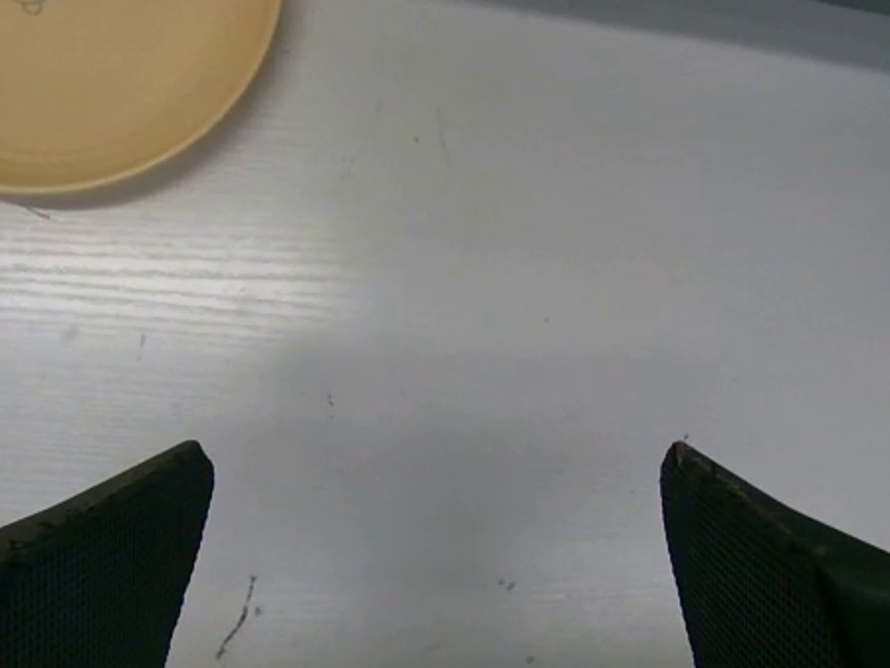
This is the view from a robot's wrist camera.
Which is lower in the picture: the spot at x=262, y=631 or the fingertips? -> In the picture, the spot at x=262, y=631 appears lower than the fingertips.
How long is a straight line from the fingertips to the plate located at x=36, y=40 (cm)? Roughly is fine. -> The gap is 28 cm.
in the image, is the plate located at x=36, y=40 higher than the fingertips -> Yes.
